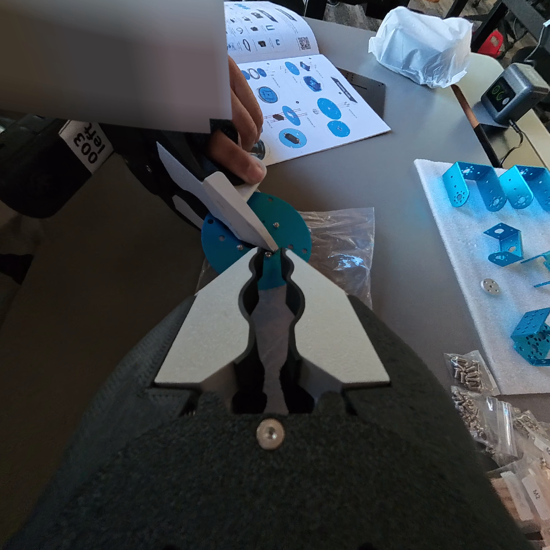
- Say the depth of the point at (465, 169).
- Approximately 327 mm.
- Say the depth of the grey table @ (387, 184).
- Approximately 317 mm.
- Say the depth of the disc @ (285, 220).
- Approximately 167 mm.
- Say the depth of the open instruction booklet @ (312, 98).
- Approximately 366 mm.
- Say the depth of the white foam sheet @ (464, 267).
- Approximately 275 mm.
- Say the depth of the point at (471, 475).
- Approximately 47 mm.
